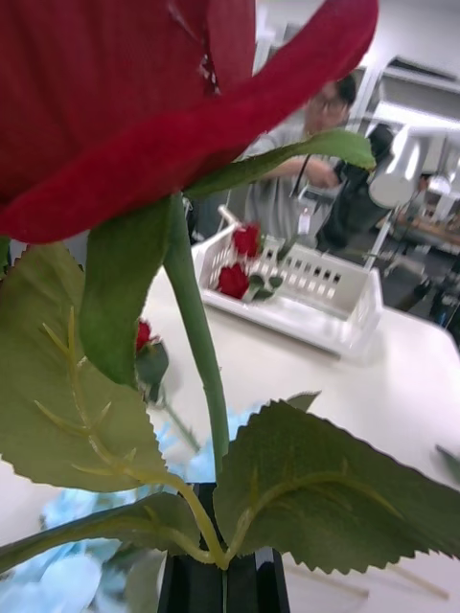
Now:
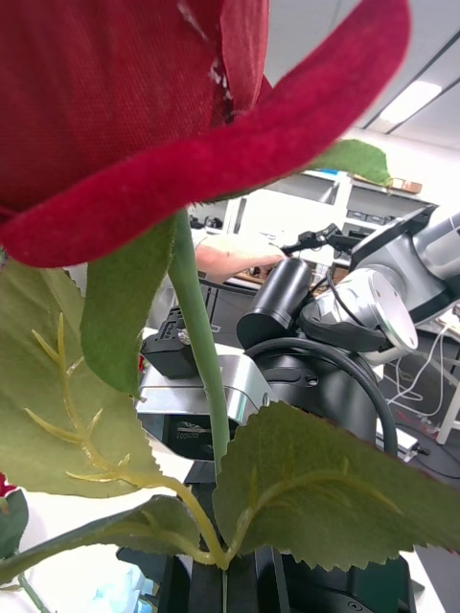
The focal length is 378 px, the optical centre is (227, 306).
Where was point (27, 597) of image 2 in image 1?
[168, 415]
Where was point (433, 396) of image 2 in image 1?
out of view
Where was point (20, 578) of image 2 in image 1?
[163, 402]
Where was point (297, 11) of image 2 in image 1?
out of view
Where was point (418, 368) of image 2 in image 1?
out of view
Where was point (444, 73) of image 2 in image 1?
out of view
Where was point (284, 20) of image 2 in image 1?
out of view
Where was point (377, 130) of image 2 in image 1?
out of view
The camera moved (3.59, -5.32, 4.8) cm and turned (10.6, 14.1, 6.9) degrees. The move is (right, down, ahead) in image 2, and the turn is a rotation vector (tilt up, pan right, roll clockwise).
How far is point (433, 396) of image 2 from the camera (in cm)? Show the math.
In image 1: out of view, so can't triangulate
Estimated depth: about 327.2 cm
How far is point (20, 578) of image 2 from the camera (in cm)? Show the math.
In image 1: (163, 402)
Lens distortion: too large to triangulate
Estimated depth: about 39.4 cm
